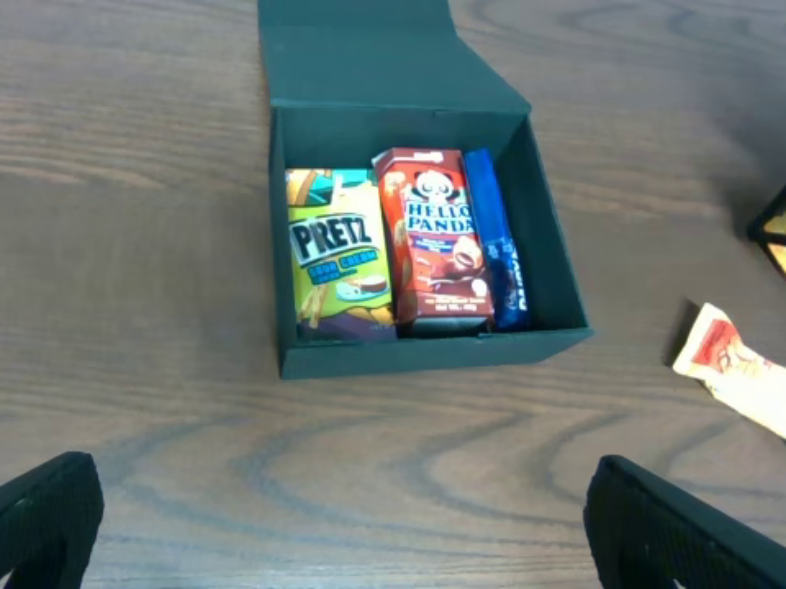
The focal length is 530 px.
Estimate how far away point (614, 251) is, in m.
0.470
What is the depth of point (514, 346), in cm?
34.1
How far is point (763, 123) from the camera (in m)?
0.562
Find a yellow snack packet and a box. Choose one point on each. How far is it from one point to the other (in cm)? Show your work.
Yellow snack packet: at (778, 398), depth ≈ 41.5 cm
Box: at (380, 82), depth ≈ 41.9 cm
Offset across the image ≈ 40.1 cm
Depth offset = 41.9 − 41.5 = 0.4 cm
Straight-line distance = √(offset across the image² + depth offset²) = √(40.1² + 0.4²) = 40.1 cm
